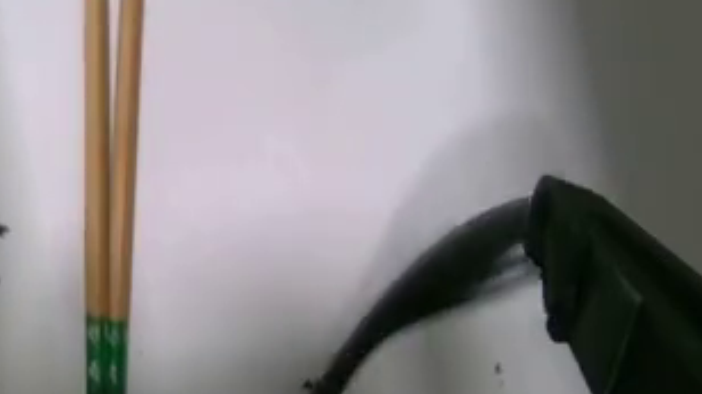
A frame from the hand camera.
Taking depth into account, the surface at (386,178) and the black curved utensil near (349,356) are 5.6 cm apart.
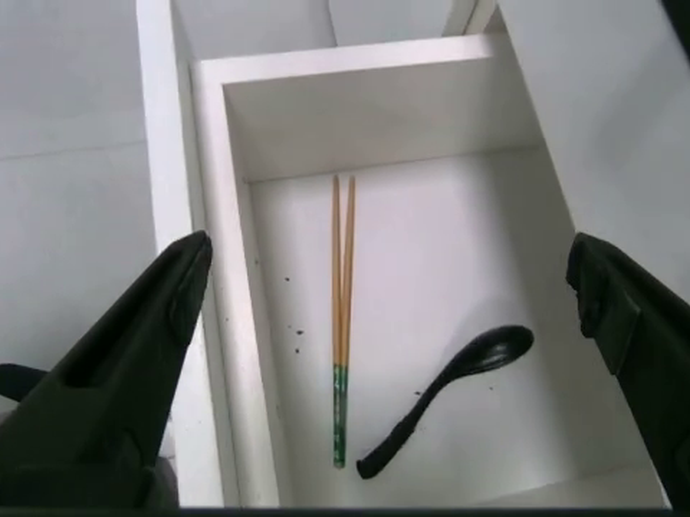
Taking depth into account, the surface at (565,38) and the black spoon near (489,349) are 23.5 cm apart.
